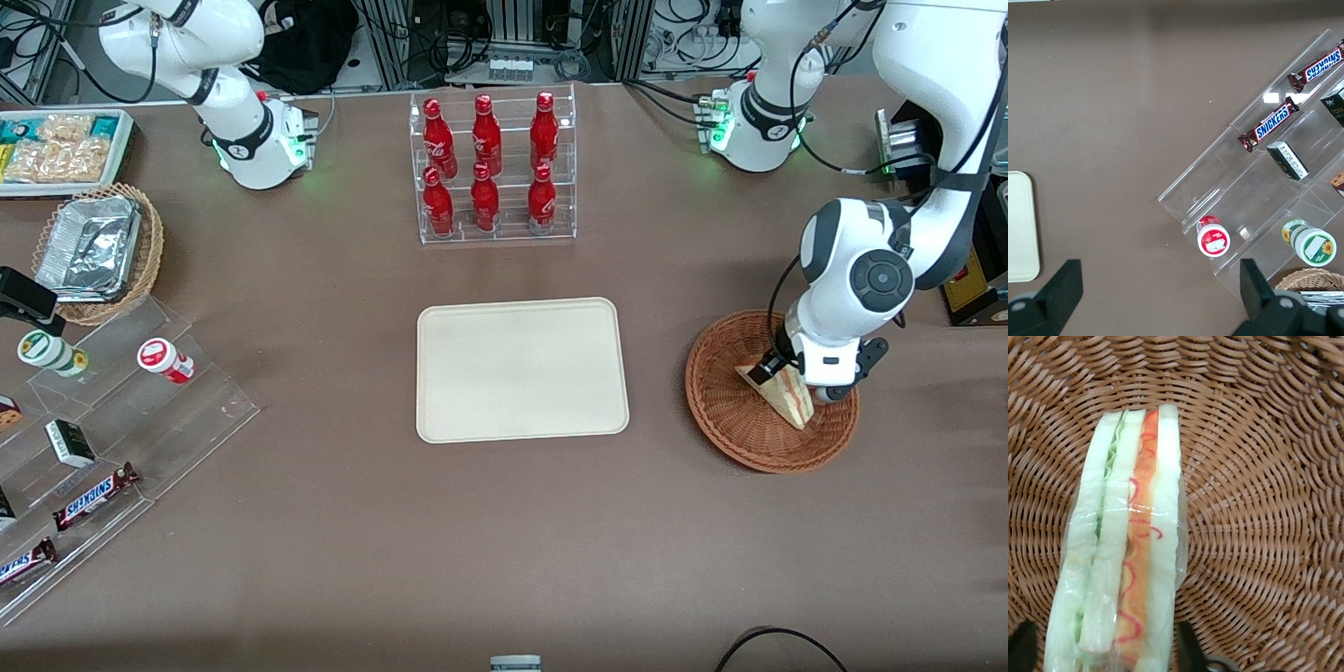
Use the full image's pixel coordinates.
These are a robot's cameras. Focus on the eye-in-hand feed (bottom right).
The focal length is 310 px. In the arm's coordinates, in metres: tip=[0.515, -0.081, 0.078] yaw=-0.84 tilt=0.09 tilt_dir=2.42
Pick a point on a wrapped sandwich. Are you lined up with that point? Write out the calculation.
Wrapped sandwich: pixel (1118, 545)
Where the gripper would land: (1108, 632)
Offset right in the picture ≈ 0.009 m
Offset up in the picture ≈ 0.052 m
Picture right, in the arm's axes = (cos(yaw), sin(yaw)) = (cos(-0.84), sin(-0.84)) = (0.667, -0.745)
Picture up, in the arm's axes = (-sin(yaw), cos(yaw)) = (0.745, 0.667)
Move = offset right * picture right + offset up * picture up = 0.009 * (0.667, -0.745) + 0.052 * (0.745, 0.667) = (0.045, 0.028) m
Goal = tip + move = (0.515, -0.081) + (0.045, 0.028) = (0.560, -0.053) m
Length of the move = sqrt(0.045^2 + 0.028^2) = 0.053 m
Lined up (within 0.02 m)? 0.053 >= 0.02, so no
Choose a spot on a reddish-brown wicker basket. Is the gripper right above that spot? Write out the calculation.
Reddish-brown wicker basket: pixel (1259, 537)
Where the gripper would land: (1108, 632)
Offset right in the picture ≈ 0.093 m
Offset up in the picture ≈ 0.040 m
Picture right, in the arm's axes = (cos(yaw), sin(yaw)) = (cos(-0.84), sin(-0.84)) = (0.667, -0.745)
Picture up, in the arm's axes = (-sin(yaw), cos(yaw)) = (0.745, 0.667)
Move = offset right * picture right + offset up * picture up = 0.093 * (0.667, -0.745) + 0.040 * (0.745, 0.667) = (0.092, -0.043) m
Goal = tip + move = (0.515, -0.081) + (0.092, -0.043) = (0.607, -0.124) m
Length of the move = sqrt(0.092^2 + (-0.043)^2) = 0.102 m
Lined up (within 0.02 m)? 0.102 >= 0.02, so no
